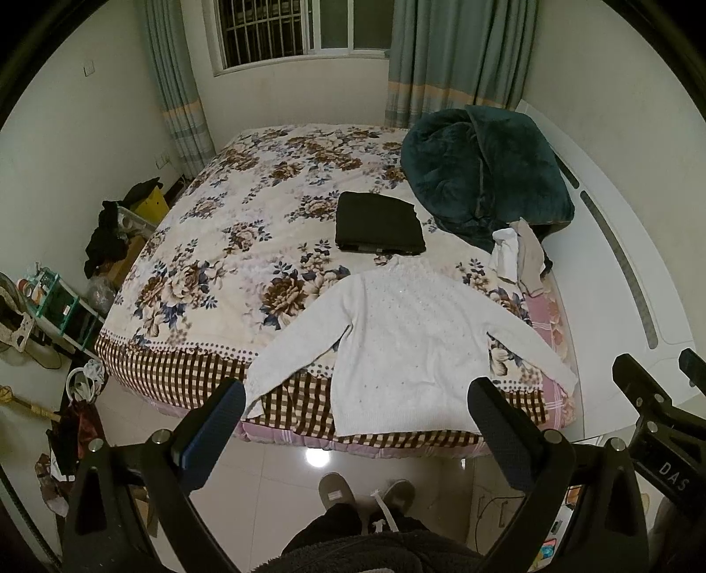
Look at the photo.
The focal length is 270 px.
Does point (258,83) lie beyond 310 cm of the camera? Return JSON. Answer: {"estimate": false}
